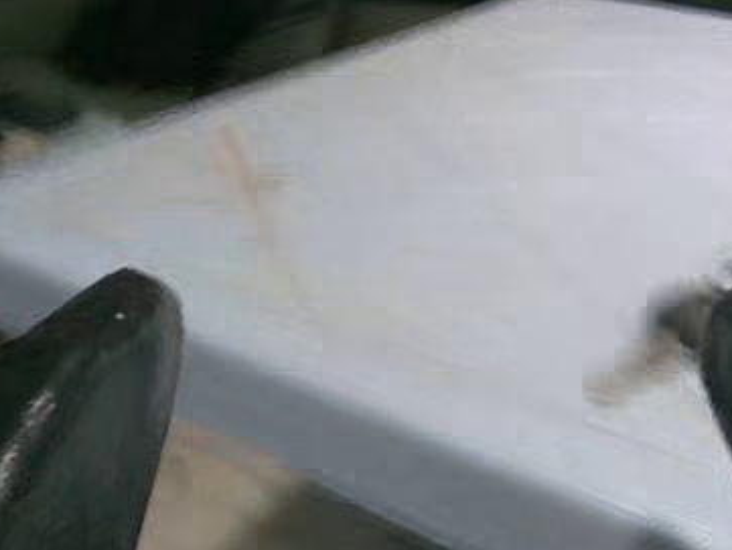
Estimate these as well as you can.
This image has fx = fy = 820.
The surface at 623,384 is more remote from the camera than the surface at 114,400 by 18.9 centimeters.
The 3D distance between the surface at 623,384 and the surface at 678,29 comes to 67.5 centimeters.
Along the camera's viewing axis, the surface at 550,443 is 24.4 centimeters out.
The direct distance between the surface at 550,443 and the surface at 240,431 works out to 12.1 centimeters.
